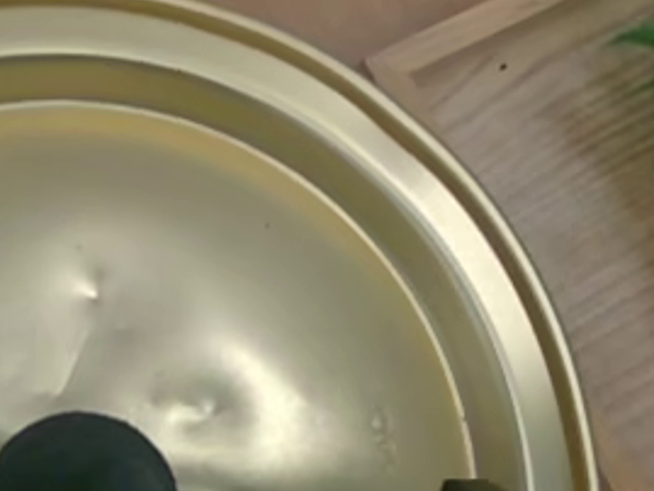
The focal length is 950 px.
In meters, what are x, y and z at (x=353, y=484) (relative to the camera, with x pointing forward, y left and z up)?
(0.152, -0.004, -0.039)

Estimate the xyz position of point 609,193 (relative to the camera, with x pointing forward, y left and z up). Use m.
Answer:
(0.253, -0.074, 0.014)

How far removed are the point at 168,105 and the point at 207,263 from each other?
2.9cm

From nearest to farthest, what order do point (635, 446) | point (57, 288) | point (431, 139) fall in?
point (57, 288), point (431, 139), point (635, 446)

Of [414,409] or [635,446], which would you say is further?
[635,446]

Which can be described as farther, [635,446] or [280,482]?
[635,446]

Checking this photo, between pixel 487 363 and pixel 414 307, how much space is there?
0.016 metres

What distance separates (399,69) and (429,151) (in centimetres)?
6.6

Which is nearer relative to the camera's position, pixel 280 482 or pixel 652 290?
pixel 280 482

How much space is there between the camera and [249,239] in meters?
0.158

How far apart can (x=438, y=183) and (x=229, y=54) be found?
0.140ft

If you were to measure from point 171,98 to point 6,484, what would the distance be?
71mm

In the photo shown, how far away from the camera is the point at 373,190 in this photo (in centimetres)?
16.6

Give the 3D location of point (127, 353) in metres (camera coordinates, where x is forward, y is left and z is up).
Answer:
(0.145, 0.031, -0.017)

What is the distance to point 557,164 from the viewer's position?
25.1cm

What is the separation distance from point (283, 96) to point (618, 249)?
12.3 centimetres

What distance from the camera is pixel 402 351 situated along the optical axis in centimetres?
16.2

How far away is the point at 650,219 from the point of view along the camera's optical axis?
0.835 feet

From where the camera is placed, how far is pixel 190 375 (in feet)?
0.483

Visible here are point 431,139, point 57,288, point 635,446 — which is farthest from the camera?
point 635,446

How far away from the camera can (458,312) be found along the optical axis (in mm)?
165

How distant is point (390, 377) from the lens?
159 mm

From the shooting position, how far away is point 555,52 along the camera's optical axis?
258mm
